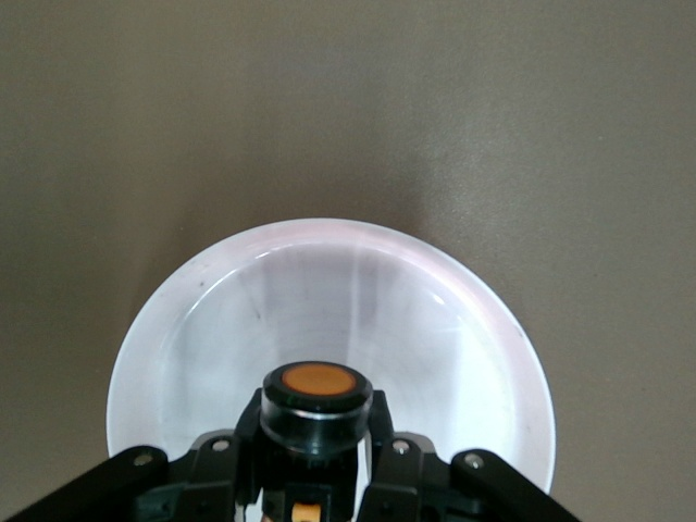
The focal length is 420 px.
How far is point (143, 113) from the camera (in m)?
0.180
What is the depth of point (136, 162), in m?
0.183
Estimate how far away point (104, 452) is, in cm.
20.1
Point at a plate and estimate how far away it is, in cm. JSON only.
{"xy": [361, 296], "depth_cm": 17.8}
